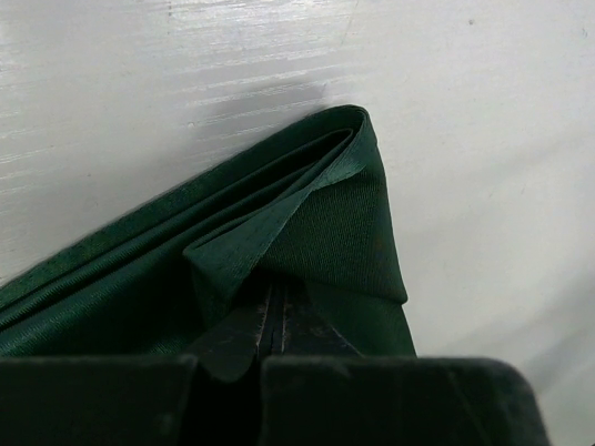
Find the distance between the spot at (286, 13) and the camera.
122 mm.
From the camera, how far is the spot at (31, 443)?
30 mm.
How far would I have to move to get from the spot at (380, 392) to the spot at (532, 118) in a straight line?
185 mm.
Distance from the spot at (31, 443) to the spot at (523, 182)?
208 mm.
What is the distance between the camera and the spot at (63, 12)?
100 mm.
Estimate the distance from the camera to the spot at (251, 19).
118 mm.
